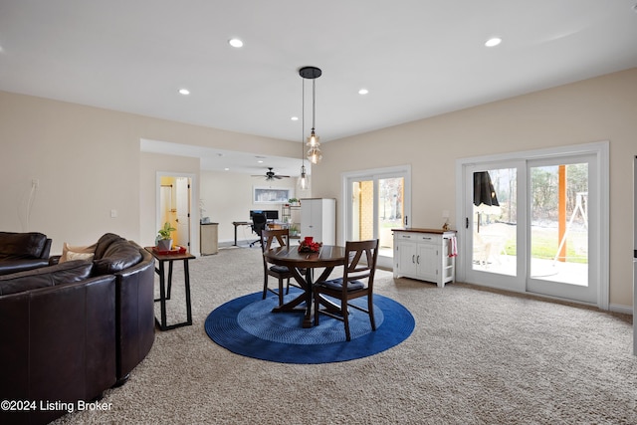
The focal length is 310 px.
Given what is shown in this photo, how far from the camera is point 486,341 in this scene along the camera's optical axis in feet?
9.19

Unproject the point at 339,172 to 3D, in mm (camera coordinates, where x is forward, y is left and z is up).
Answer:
(6914, -477, 887)

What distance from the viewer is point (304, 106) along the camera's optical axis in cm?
475

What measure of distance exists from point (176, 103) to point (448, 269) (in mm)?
4840

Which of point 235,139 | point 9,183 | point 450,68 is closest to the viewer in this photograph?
point 450,68

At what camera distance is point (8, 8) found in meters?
2.43

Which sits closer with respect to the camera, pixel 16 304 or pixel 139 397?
pixel 16 304

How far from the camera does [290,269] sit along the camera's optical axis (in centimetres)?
334

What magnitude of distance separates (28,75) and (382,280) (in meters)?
5.42

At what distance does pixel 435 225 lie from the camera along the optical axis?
5273mm

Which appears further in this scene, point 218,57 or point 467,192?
point 467,192

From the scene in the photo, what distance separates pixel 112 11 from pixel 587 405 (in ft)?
14.3

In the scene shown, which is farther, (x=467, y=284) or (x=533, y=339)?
(x=467, y=284)

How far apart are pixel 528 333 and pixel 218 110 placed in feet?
16.3

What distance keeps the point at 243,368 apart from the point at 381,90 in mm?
3594

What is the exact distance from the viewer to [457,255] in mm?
4969

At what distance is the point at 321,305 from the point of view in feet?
12.1

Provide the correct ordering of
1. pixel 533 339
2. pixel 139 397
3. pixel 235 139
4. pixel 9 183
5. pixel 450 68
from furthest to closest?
pixel 235 139 → pixel 9 183 → pixel 450 68 → pixel 533 339 → pixel 139 397

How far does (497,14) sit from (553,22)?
1.78 feet

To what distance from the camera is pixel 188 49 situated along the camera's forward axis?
10.0ft

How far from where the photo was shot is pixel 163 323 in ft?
9.94

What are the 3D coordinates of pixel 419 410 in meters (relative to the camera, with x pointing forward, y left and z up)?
(1.87, -0.61, -1.19)

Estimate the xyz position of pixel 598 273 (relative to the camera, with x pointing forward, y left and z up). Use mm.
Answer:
(3727, -3366, -729)
